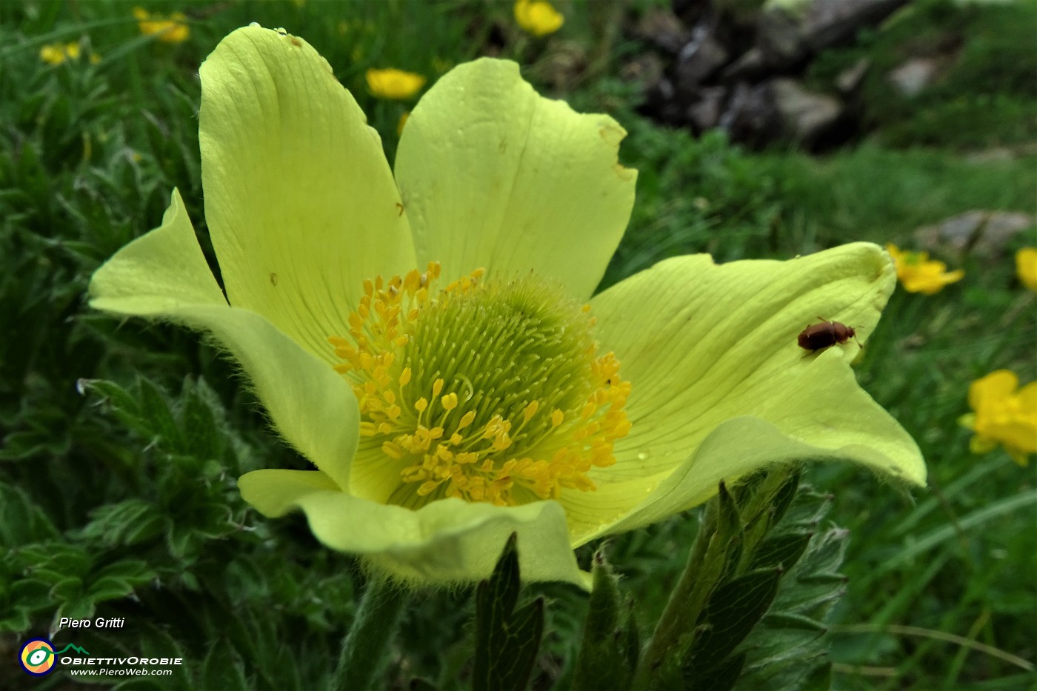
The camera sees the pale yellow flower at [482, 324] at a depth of 8.8 cm.
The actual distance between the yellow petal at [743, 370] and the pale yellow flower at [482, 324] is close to 2.2 cm.
